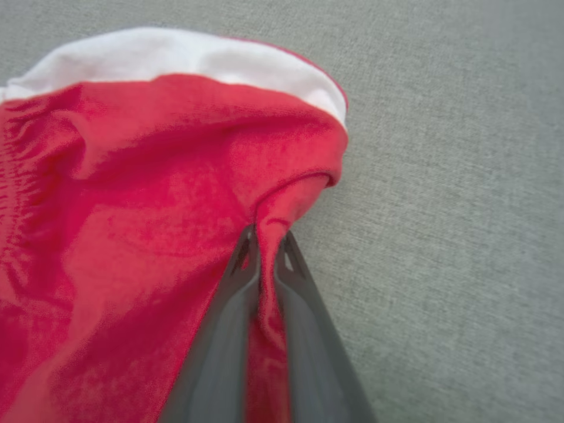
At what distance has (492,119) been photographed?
148 millimetres

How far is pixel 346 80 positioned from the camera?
0.156m

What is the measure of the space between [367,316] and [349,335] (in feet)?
0.033

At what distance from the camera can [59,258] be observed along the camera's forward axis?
0.117m

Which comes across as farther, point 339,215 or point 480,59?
point 480,59

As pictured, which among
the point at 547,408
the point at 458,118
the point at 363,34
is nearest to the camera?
the point at 547,408

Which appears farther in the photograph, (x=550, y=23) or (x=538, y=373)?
(x=550, y=23)

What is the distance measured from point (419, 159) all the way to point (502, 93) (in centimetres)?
6.4

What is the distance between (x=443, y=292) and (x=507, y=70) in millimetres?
131

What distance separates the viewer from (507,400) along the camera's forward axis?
10.6 cm

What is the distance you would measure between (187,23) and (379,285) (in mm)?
186

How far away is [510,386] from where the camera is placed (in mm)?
107

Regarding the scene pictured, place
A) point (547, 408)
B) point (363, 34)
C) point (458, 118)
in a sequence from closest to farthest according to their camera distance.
point (547, 408) → point (458, 118) → point (363, 34)

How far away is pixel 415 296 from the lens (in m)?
0.117

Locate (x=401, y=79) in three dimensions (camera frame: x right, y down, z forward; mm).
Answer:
(63, -70, 157)

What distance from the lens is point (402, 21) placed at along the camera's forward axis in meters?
0.177

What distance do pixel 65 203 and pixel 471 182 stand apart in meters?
0.182

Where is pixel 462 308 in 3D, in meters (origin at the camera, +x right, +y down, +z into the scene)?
(0.069, 0.037, 0.116)

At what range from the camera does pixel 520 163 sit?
5.47 inches

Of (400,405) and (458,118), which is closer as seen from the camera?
(400,405)

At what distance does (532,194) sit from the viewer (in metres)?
0.133

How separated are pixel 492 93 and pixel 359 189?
9.2 centimetres

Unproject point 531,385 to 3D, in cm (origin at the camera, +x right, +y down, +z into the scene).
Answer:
(9.0, 6.3, 10.7)
